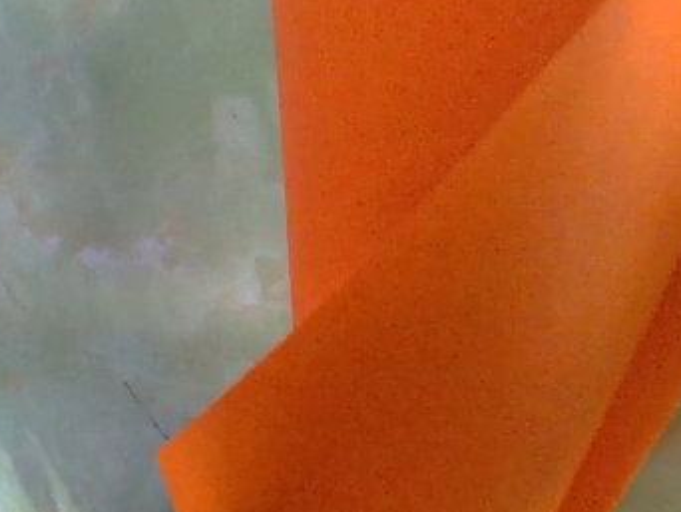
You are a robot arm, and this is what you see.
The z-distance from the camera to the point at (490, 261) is 0.085 metres.
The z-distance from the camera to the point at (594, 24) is 0.080 metres.
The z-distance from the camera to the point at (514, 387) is 0.087 metres.
